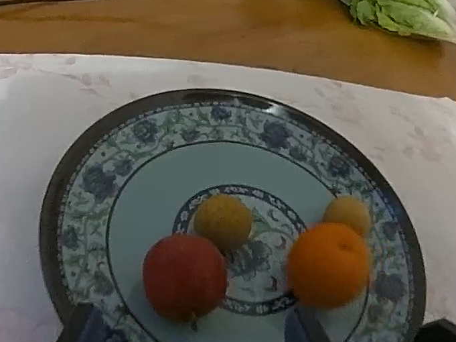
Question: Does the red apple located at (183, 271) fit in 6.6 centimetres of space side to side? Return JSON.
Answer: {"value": true}

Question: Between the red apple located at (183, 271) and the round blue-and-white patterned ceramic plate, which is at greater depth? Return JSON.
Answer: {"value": "round blue-and-white patterned ceramic plate"}

